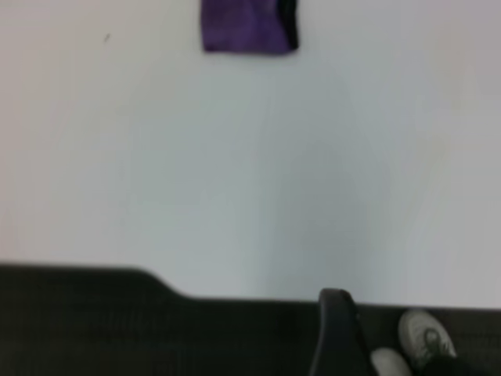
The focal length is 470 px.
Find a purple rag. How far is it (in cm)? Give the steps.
Pixel: (254, 27)
Edges: (201, 27), (296, 27)
Size in pixels = 296 - 201 = 95 px
Actual size ~ 10.4 cm
Distance = focal length * actual size / size in pixels = 470 * 10.4 / 95 = 51.5 cm
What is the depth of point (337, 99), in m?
0.510
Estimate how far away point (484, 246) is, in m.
0.464
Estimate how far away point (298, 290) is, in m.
0.448
